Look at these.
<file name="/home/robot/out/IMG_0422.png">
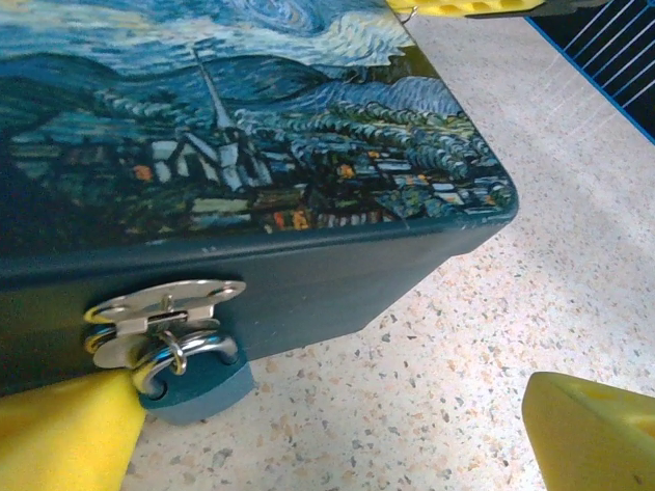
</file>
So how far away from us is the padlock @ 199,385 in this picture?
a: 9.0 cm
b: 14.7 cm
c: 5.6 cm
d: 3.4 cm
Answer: a: 9.0 cm
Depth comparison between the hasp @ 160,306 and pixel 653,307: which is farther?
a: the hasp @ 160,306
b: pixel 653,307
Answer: b: pixel 653,307
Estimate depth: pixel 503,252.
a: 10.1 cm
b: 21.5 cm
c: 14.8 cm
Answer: b: 21.5 cm
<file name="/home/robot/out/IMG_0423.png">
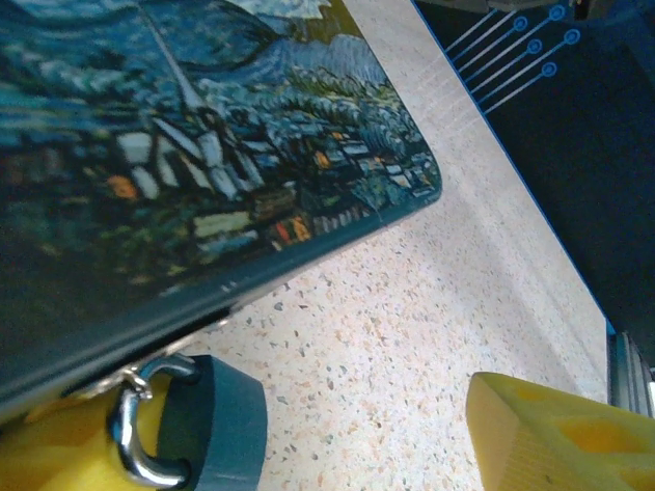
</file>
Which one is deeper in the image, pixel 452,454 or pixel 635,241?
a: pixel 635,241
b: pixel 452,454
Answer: a: pixel 635,241
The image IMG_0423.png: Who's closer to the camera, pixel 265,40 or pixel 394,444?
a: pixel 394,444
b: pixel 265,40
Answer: b: pixel 265,40
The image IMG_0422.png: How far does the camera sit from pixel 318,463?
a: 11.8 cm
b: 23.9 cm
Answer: a: 11.8 cm
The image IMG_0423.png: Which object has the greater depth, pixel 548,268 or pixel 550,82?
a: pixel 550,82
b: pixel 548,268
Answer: a: pixel 550,82
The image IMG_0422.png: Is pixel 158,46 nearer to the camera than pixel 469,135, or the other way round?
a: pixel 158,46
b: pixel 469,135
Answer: a: pixel 158,46
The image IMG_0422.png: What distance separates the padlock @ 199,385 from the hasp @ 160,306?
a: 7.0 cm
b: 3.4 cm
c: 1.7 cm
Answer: b: 3.4 cm
